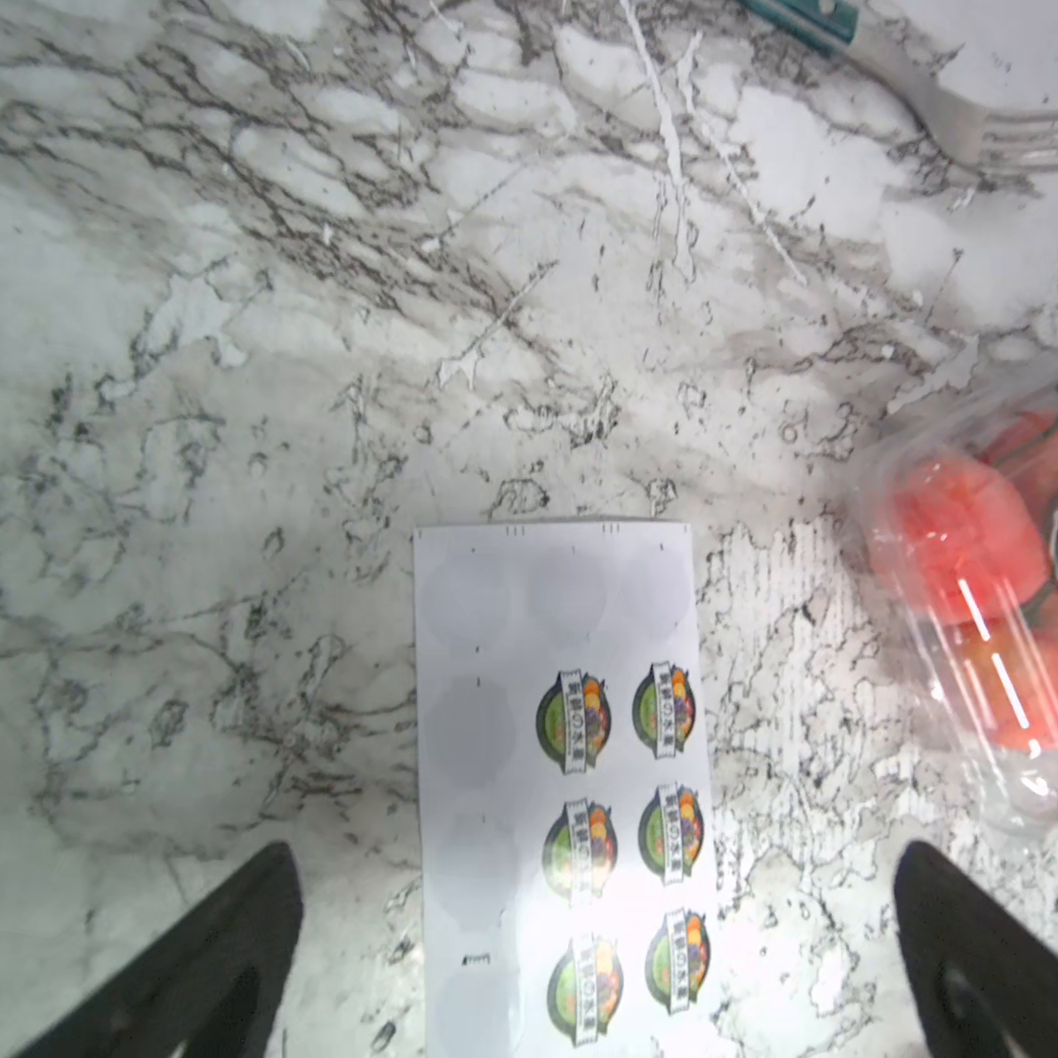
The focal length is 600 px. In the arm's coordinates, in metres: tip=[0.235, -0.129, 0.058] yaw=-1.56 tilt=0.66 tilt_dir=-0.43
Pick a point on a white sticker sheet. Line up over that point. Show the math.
White sticker sheet: at (561, 775)
Where the gripper would land: (519, 786)
Error right in the image ≈ 0.011 m
Error up in the image ≈ 0.002 m
Image right, in the arm's axes = (cos(yaw), sin(yaw)) = (cos(-1.56), sin(-1.56)) = (0.011, -1.000)
Image up, in the arm's axes = (-sin(yaw), cos(yaw)) = (1.000, 0.011)
Move = error right · image right + error up · image up = 0.011 · (0.011, -1.000) + 0.002 · (1.000, 0.011) = (0.002, -0.011) m
New position = tip + move = (0.235, -0.129) + (0.002, -0.011) = (0.237, -0.140) m
Length of the move = √(0.002² + (-0.011)²) = 0.011 m
Lined up to begin with (within 0.02 m)? 0.011 < 0.02, so yes
